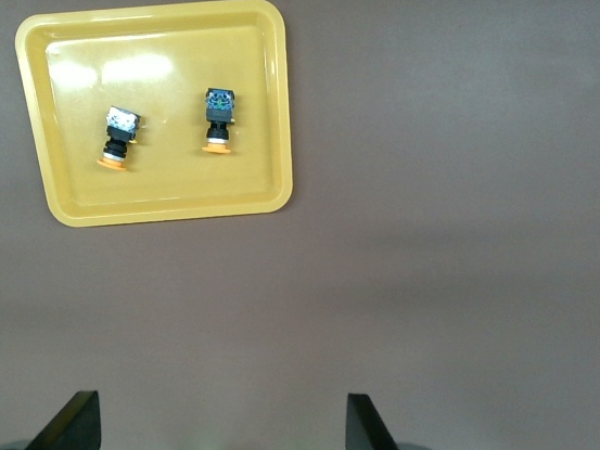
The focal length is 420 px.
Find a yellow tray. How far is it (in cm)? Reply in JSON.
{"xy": [150, 61], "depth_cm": 55.0}
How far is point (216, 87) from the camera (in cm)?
56.1
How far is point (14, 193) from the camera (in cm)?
59.3
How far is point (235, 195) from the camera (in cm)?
60.0
